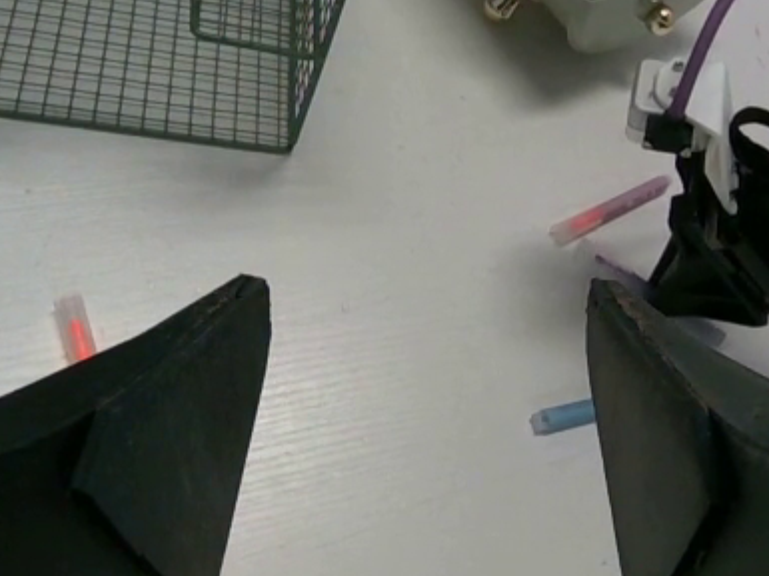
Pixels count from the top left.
### What is the projected distance from the fingertips to the translucent pink pen at pixel (590,221) along the approach direction?
A: 25cm
B: 46cm
A

### Give the horizontal offset in the image from the fingertips to the translucent pink pen at pixel (590,221).
A: left: 10cm
B: right: 10cm
B

